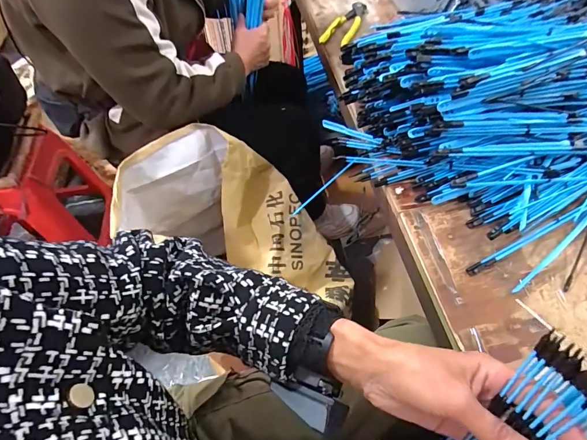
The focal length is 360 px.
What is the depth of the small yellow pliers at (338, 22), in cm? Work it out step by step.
Opposite edges: (322, 45), (363, 3)
True span parallel to the image plane ~ 11.7 cm
Span in pixels = sqrt((363 - 322)**2 + (45 - 3)**2) = 59 px
Distance from the camera = focal length * true span / span in pixels = 360 * 11.7 / 59 = 71.4 cm
